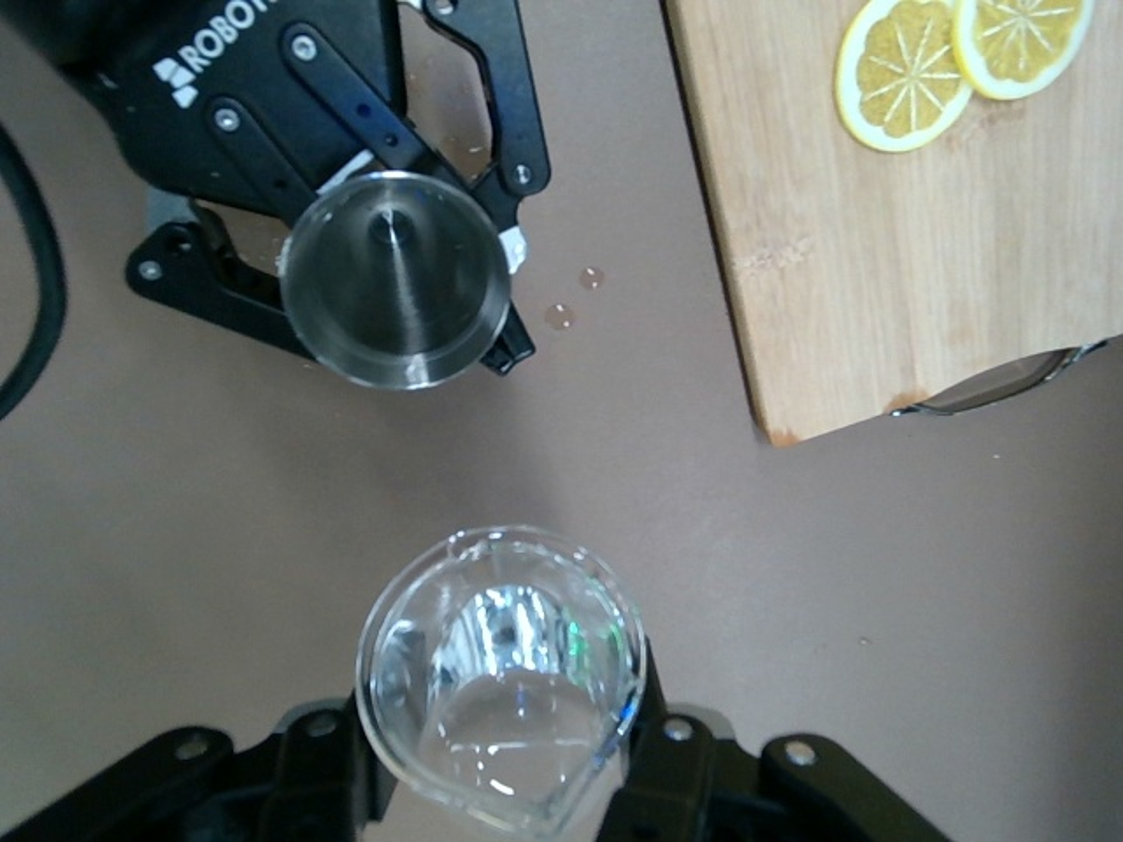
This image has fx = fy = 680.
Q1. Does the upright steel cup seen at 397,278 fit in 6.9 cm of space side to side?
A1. yes

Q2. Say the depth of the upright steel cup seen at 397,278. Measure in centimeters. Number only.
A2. 14.4

